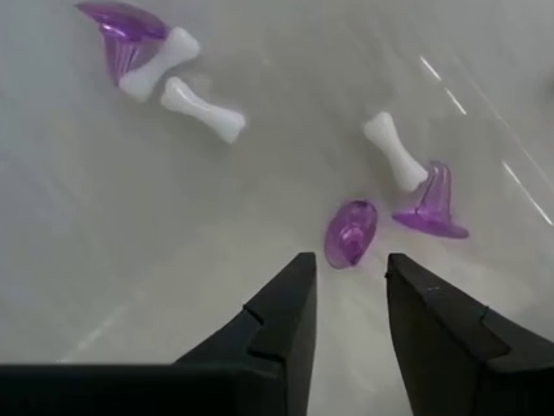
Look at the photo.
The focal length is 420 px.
Is the spot at <265, 185> less than 30 cm out from the lens?
A) Yes
B) No
=> A
Can you measure the spot at <265, 185> to the spot at <346, 391>?
A) 8 cm
B) 14 cm
=> A
Say the depth of the spot at <318, 119>.
A) 8 cm
B) 13 cm
=> B
Range to the spot at <439, 297>?
A) 8 cm
B) 17 cm
=> A
Estimate how far from the lens the spot at <346, 391> is.
A) 42 cm
B) 26 cm
C) 15 cm
D) 70 cm
=> C
For my depth test, please say which of the spot at <434, 414> and the spot at <52, 208> is the farther object.
A) the spot at <434, 414>
B) the spot at <52, 208>
=> B
